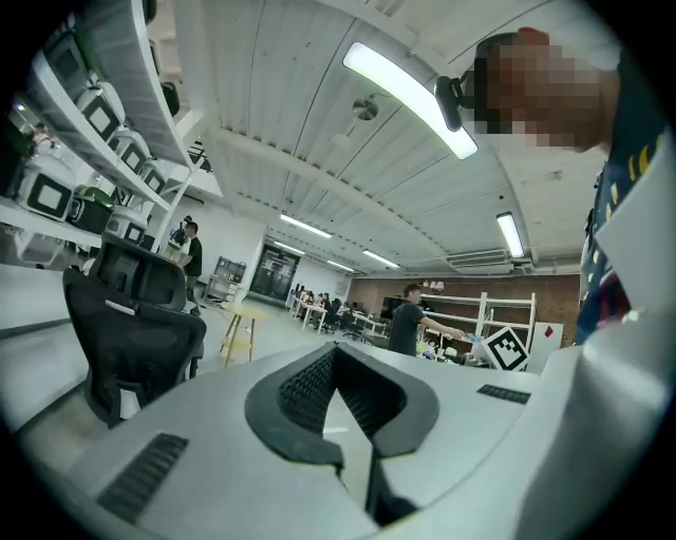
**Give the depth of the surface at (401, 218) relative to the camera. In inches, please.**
Looks like 112.9 inches.

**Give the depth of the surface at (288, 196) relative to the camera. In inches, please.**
Looks like 127.1 inches.

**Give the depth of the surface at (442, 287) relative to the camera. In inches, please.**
Looks like 142.7 inches.

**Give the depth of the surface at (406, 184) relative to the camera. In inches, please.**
Looks like 79.8 inches.

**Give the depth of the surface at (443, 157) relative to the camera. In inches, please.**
Looks like 55.6 inches.

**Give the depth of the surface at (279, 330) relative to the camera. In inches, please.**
Looks like 143.2 inches.

